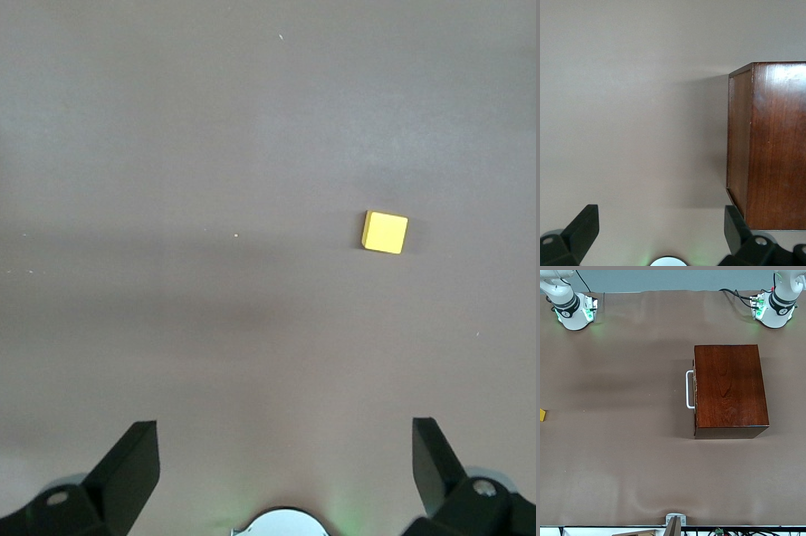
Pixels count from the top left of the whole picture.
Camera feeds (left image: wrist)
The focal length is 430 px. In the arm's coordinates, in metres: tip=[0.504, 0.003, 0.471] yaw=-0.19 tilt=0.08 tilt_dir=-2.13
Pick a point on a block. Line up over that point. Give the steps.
Block: pixel (384, 233)
Going straight down, the gripper lands at: (312, 250)
Offset right in the image ≈ 0.098 m
Offset up in the image ≈ 0.028 m
Image right, in the arm's axes = (cos(yaw), sin(yaw)) = (cos(-0.19), sin(-0.19)) = (0.982, -0.189)
Image up, in the arm's axes = (-sin(yaw), cos(yaw)) = (0.189, 0.982)
Move = offset right × image right + offset up × image up = 0.098 × (0.982, -0.189) + 0.028 × (0.189, 0.982) = (0.102, 0.009) m
New position = tip + move = (0.504, 0.003) + (0.102, 0.009) = (0.606, 0.012) m
Length of the move = √(0.102² + 0.009²) = 0.102 m
Lined up before moving (within 0.02 m)? 0.102 ≥ 0.02, so no
